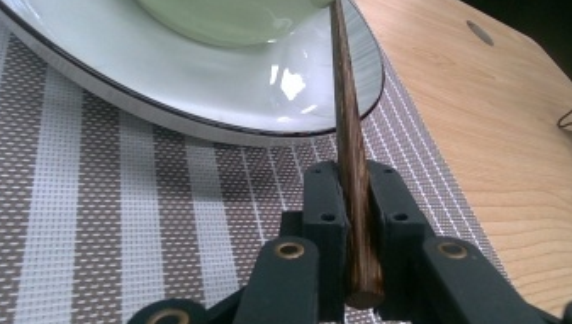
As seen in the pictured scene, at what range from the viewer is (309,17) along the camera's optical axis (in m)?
0.165

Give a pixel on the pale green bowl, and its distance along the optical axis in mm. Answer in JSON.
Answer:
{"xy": [231, 0], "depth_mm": 137}

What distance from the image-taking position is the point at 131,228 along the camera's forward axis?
4.50 inches

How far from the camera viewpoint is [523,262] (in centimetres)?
20.3

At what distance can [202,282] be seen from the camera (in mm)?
114

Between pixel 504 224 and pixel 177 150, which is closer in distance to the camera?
pixel 177 150

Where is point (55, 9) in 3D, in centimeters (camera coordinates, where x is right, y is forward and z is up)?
(-8.3, 14.0, 5.5)

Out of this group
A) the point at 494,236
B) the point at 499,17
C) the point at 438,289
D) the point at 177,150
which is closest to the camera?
the point at 438,289

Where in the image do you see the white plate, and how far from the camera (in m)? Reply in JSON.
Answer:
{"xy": [121, 70], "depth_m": 0.140}

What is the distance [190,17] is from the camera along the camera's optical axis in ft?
0.488

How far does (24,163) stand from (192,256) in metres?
0.055

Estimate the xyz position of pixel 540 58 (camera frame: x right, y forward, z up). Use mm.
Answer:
(412, 568, 168)

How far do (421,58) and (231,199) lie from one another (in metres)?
0.249

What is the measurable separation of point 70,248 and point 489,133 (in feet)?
0.973

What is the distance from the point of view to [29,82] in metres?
0.129

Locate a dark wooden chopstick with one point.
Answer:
(347, 128)

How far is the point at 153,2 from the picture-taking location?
149 mm

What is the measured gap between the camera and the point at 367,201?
0.293 feet

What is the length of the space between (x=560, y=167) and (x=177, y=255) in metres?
0.358

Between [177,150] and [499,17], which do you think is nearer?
[177,150]

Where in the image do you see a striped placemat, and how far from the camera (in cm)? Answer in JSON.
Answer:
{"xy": [78, 223], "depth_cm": 10.9}
